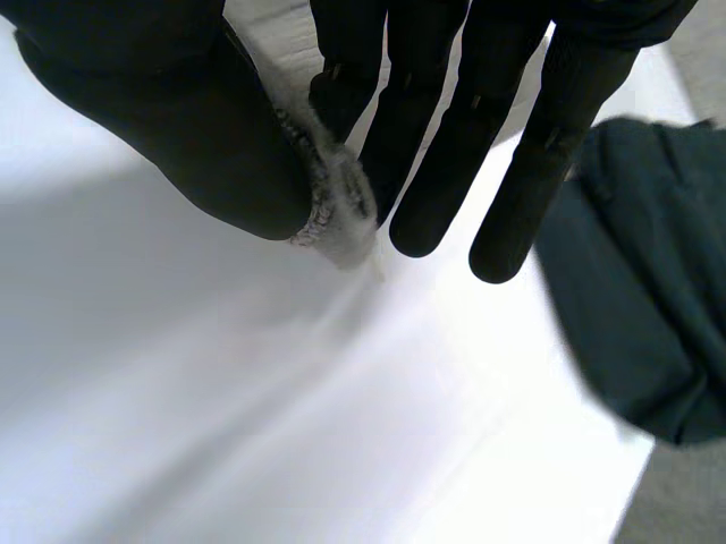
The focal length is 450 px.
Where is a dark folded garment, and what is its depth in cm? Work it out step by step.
Position in the image: (648, 319)
Edge pixels: (630, 118), (630, 423)
Size in pixels = 423 - 118 = 305 px
True size ~ 21.2 cm
Depth = focal length * true size / size in pixels = 450 * 21.2 / 305 = 31.3 cm
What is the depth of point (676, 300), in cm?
29.3
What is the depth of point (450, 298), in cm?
25.9
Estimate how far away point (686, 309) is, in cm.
29.2
